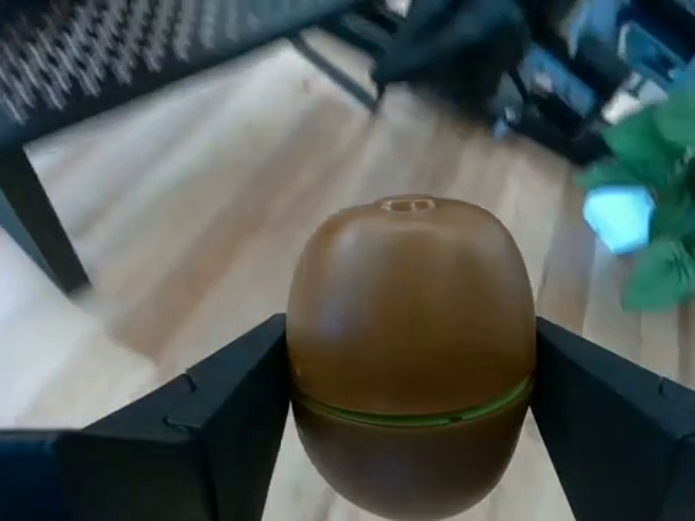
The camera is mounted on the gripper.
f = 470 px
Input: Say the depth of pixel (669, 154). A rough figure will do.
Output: Approx. 34 cm.
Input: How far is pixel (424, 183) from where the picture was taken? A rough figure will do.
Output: Approx. 42 cm.
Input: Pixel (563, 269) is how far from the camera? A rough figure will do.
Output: Approx. 41 cm.
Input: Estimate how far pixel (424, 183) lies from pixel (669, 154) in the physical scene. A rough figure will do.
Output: Approx. 19 cm.
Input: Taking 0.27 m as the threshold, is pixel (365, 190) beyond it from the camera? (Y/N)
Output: Y.
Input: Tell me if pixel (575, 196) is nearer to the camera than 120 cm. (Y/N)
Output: Y.
